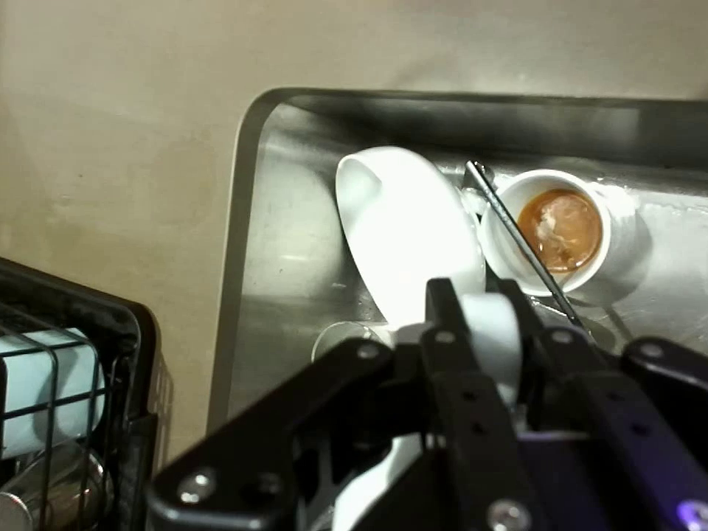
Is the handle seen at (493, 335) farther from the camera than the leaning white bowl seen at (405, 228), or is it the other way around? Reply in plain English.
I'd go with the leaning white bowl.

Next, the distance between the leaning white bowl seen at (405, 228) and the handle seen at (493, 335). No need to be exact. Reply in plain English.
It comes to 24cm.

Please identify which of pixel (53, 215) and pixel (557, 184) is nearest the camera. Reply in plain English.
Pixel (557, 184) is closer.

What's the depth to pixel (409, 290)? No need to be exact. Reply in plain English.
Its depth is about 41cm.

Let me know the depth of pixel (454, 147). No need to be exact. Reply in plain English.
I'd say 46cm.

